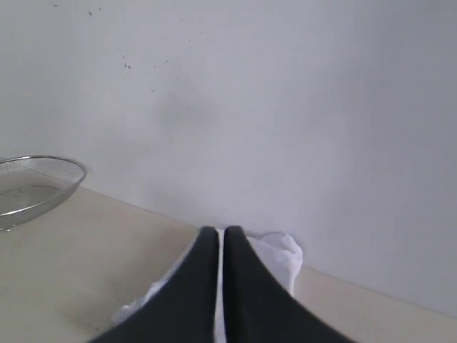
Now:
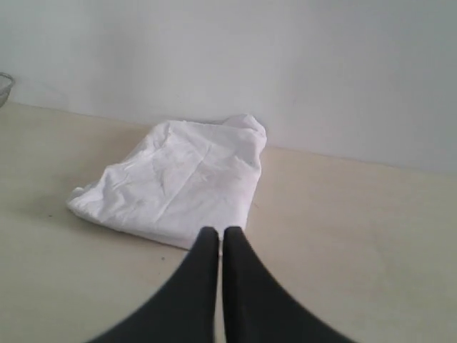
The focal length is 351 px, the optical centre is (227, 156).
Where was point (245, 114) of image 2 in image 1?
[284, 233]
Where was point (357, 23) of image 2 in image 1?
[399, 178]
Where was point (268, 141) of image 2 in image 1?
[303, 264]
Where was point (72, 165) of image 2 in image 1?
[122, 268]
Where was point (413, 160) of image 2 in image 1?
[451, 308]
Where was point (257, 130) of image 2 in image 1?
[294, 252]
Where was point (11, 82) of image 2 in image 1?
[83, 174]
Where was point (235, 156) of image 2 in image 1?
hidden
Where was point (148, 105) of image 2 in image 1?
[196, 209]
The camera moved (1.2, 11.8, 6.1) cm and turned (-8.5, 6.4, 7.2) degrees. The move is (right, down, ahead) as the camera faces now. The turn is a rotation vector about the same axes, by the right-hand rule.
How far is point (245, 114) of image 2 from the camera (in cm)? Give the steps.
Same point in image 1: (284, 233)
Lens distortion: small
With the camera's turn undone = (284, 233) rotated by (8.5, -6.4, -7.2) degrees = (249, 174)
Shift in y = 174 - 114 = 60 px
Pixels from centre = 174 - 156 = 18 px
Depth = (focal length · move down - pixels from centre · move ahead) / shift = (351 · 11.8 - 18 · 6.1) / 60 = (4141.8 - 109.8) / 60 = 4032 / 60 = 67.2 cm
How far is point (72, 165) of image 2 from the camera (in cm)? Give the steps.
Same point in image 1: (122, 268)
Lens distortion: small
With the camera's turn undone = (122, 268) rotated by (8.5, -6.4, -7.2) degrees = (95, 231)
Shift in y = 231 - 165 = 66 px
Pixels from centre = 231 - 156 = 75 px
Depth = (focal length · move down - pixels from centre · move ahead) / shift = (351 · 11.8 - 75 · 6.1) / 66 = (4141.8 - 457.5) / 66 = 3684.3 / 66 = 55.8 cm
